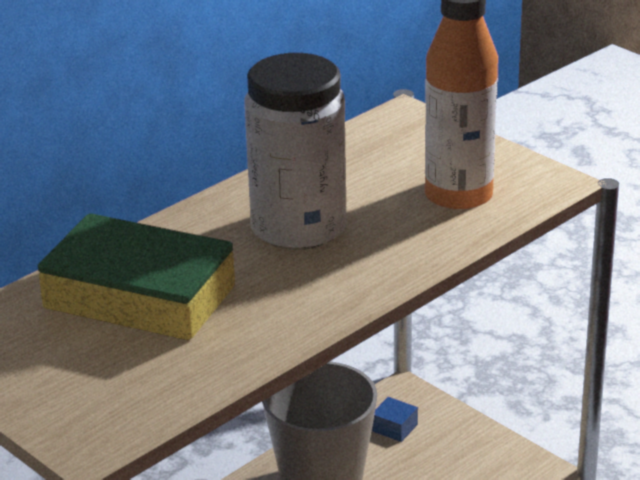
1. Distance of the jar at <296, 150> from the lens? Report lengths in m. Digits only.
1.13
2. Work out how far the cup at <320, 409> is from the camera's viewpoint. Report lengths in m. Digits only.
1.38
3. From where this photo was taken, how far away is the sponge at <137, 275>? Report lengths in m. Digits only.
1.09
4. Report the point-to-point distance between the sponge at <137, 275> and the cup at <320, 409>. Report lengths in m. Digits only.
0.33
